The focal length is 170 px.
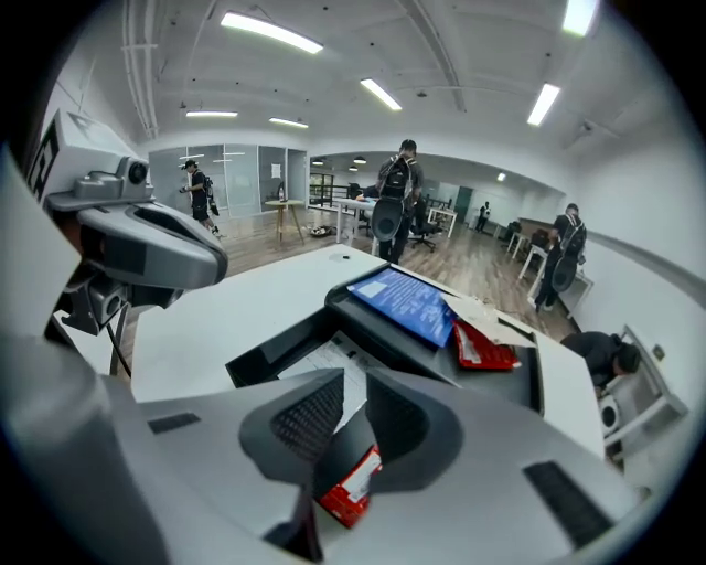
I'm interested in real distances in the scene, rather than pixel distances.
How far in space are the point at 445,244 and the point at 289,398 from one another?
4.17 metres

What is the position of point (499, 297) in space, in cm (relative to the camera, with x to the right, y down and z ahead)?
(197.5, 16.2, 186.3)

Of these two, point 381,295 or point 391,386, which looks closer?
point 391,386

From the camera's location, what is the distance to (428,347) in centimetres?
14.4

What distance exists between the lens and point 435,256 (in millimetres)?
2782

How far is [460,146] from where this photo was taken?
8.691ft

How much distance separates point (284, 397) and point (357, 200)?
287.0 centimetres

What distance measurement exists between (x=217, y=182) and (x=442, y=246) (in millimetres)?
6014

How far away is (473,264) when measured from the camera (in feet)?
8.98

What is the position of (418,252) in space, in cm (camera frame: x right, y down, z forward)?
(115.0, -60.7, 287.7)

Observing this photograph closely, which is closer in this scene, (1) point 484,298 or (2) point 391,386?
(2) point 391,386

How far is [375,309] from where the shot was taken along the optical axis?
0.583 feet

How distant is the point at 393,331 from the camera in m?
0.16

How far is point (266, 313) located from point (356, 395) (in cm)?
19.5

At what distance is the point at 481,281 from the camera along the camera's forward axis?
2.19 m

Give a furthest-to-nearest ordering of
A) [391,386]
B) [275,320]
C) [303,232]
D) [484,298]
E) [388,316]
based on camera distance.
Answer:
[303,232]
[484,298]
[275,320]
[388,316]
[391,386]

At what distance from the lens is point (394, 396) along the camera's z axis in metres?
0.08
